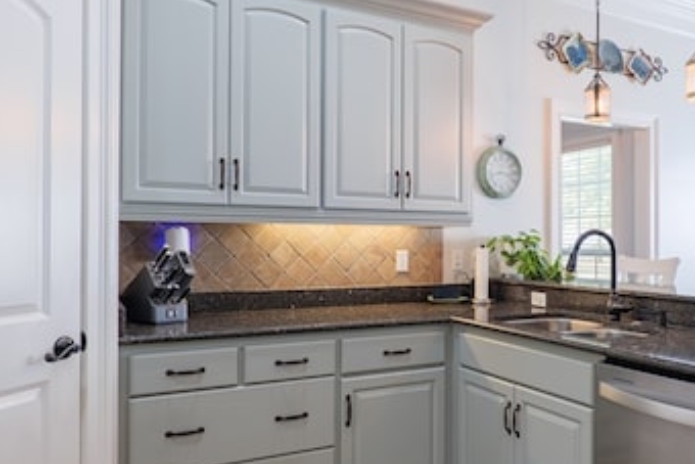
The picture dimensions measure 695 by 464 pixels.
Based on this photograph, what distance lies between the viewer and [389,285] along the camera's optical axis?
3474mm

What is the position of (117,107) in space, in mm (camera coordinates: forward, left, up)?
(2252, 728, 405)

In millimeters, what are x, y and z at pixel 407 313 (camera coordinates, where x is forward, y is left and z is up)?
(2970, -291, -378)

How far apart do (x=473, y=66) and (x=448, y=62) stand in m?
0.22

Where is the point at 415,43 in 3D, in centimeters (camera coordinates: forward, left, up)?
(316, -35, 92)

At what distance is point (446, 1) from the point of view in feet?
12.1

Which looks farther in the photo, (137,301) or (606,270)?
(606,270)

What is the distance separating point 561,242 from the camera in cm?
407

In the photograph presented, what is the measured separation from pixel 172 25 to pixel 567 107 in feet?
7.97

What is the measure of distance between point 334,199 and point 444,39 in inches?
40.1

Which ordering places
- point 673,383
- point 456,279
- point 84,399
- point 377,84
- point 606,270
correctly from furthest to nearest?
point 606,270
point 456,279
point 377,84
point 84,399
point 673,383

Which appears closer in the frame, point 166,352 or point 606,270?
point 166,352

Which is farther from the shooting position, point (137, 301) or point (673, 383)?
point (137, 301)

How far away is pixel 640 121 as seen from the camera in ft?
13.8

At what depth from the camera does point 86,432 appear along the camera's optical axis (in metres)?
2.15

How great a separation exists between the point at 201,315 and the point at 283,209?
0.60 m

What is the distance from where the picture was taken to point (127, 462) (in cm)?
239

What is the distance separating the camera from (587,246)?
4671 mm

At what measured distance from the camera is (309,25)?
9.66ft

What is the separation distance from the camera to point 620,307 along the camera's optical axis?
258 centimetres

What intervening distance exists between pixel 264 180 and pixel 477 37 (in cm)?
168

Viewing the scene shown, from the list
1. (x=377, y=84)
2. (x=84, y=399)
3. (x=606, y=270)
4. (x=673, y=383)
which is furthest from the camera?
(x=606, y=270)

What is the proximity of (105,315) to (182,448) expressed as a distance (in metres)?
0.60
